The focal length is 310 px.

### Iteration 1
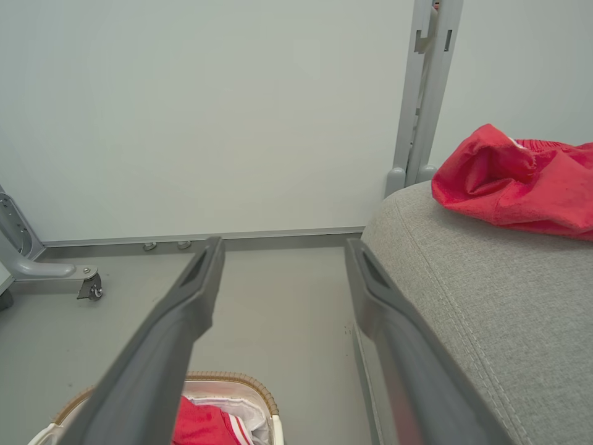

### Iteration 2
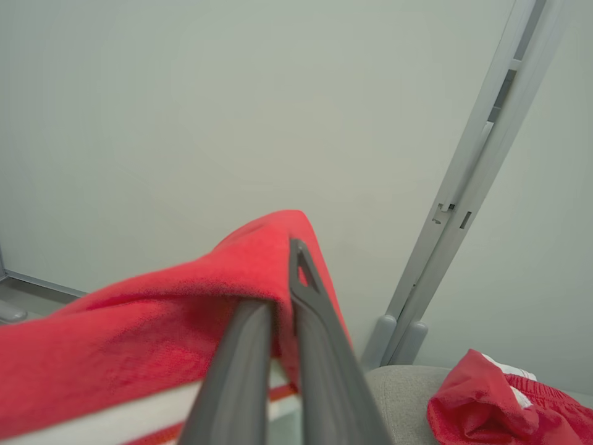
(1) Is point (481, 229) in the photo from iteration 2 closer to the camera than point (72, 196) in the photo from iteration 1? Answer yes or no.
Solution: Yes

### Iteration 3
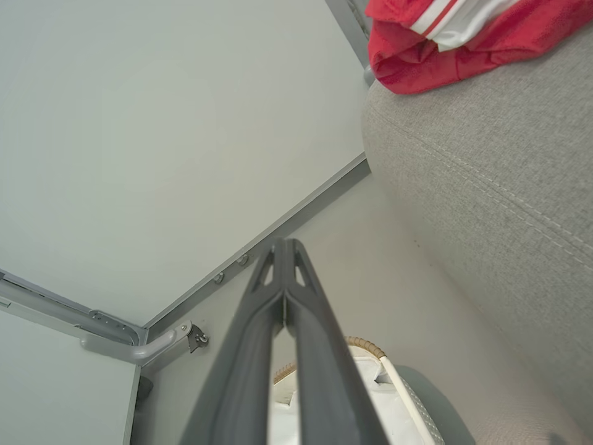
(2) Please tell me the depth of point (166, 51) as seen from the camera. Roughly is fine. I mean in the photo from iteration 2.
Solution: 22 inches
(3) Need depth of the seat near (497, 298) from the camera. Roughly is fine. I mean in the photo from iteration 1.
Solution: 10 inches
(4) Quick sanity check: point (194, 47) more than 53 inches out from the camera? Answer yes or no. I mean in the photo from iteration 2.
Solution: No
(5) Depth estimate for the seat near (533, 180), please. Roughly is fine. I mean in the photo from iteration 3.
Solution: 8 inches
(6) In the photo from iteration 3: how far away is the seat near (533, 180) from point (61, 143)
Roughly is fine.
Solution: 31 inches
